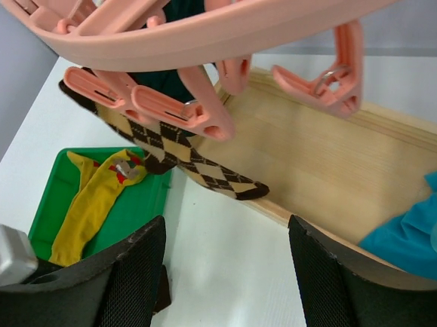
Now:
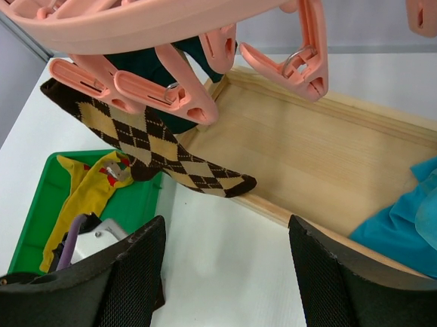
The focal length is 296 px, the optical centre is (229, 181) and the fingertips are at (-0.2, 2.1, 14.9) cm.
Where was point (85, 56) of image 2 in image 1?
[106, 71]
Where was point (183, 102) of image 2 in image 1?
[200, 119]
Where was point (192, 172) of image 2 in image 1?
[204, 173]
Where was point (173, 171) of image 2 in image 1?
[185, 168]
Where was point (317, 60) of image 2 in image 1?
[351, 79]
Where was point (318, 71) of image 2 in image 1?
[353, 91]
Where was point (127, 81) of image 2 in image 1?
[145, 97]
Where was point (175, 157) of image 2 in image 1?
[188, 158]
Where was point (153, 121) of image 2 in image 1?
[168, 126]
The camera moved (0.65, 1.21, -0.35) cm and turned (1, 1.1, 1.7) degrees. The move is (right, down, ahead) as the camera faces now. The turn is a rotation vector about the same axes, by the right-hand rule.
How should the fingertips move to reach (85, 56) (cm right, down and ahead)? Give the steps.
Match in image 1: (106, 71)
Lens distortion: small
Without the rotation = (106, 71) rotated by (-1, -1.1, -1.7) degrees = (97, 80)
Parallax in y = 80 − 56 = 24 px
Pixels from centre = 80 − 181 = -101 px
Depth = (focal length × move down − pixels from centre × move ahead) / parallax = (296 × 1.21 − (-101) × (-0.35)) / 24 = (358.16 − 35.35) / 24 = 322.81 / 24 = 13.5 cm
Right of the camera = (x − centre x) × depth / focal length = (85 − 229) × 13.5 / 296 = -6.6 cm
Down from the camera = (y − centre y) × depth / focal length = (56 − 181) × 13.5 / 296 = -5.7 cm
From the fingertips = (right, down, depth) − fingertips = (-6.6, -5.7, 13.5) − (-0.2, 2.1, 14.9) = (-6.4, -7.8, -1.4) cm
Between the fingers? no
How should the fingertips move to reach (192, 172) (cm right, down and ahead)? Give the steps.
Match in image 1: (204, 173)
Lens distortion: small
Without the rotation = (204, 173) rotated by (-1, -1.1, -1.7) degrees = (198, 179)
Parallax in y = 179 − 172 = 7 px, too small to triangulate
Estimated depth ≈ 38.9 cm
Right of the camera = (x − centre x) × depth / focal length = (192 − 229) × 38.9 / 296 = -4.9 cm
Down from the camera = (y − centre y) × depth / focal length = (172 − 181) × 38.9 / 296 = -1.2 cm
From the fingertips = (right, down, depth) − fingertips = (-4.9, -1.2, 38.9) − (-0.2, 2.1, 14.9) = (-4.7, -3.3, 24.0) cm
Between the fingers? no
